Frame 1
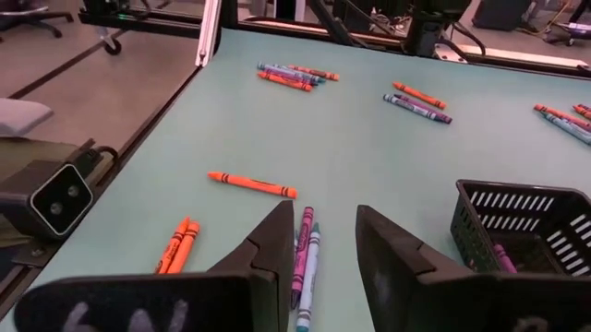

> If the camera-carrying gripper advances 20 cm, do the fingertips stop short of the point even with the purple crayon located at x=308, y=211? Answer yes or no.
no
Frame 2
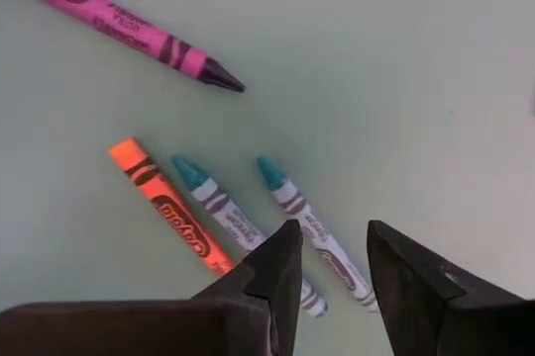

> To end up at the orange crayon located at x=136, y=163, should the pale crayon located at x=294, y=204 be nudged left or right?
left
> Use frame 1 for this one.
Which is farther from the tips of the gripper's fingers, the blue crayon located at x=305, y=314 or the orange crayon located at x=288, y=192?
the orange crayon
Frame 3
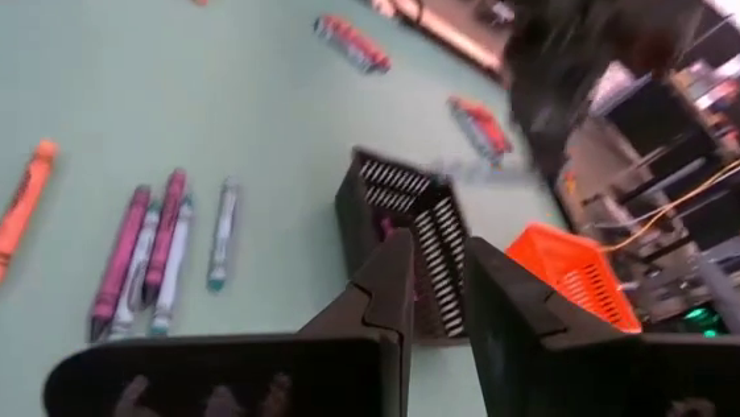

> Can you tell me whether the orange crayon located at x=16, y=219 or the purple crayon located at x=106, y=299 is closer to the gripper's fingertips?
the purple crayon
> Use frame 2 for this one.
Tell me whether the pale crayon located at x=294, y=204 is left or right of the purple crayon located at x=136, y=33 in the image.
right
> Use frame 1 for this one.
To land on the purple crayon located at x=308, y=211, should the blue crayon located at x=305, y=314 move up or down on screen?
up
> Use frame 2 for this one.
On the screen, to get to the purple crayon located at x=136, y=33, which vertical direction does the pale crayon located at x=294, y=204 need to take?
up
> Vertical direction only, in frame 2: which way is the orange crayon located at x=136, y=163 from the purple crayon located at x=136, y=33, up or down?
down
